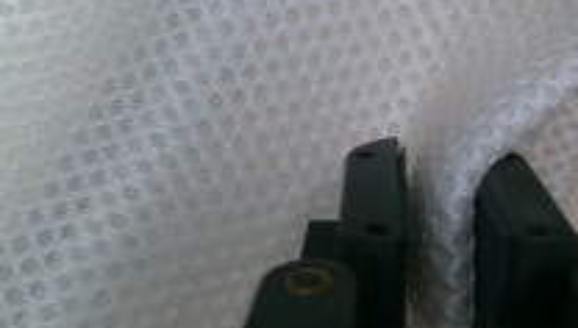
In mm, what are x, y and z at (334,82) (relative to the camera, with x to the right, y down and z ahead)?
(10, -18, 130)

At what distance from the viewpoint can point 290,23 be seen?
13.3cm

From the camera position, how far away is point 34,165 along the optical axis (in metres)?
0.132

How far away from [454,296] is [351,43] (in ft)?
0.204

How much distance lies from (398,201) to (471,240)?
15mm

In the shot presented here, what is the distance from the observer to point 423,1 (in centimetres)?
12.9

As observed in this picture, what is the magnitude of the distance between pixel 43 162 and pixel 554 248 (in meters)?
0.102

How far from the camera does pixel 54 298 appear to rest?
120 millimetres

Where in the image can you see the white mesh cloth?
[120, 68]

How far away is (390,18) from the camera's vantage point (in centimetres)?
13.0

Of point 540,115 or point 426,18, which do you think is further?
point 426,18

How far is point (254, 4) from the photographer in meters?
0.134

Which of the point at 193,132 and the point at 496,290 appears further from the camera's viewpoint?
the point at 193,132

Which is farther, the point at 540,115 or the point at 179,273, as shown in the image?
the point at 179,273

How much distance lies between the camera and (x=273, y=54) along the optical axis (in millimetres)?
132

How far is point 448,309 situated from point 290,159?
50mm

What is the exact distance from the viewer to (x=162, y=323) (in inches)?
4.73

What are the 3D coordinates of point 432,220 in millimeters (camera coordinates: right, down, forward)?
(23, 9, 95)
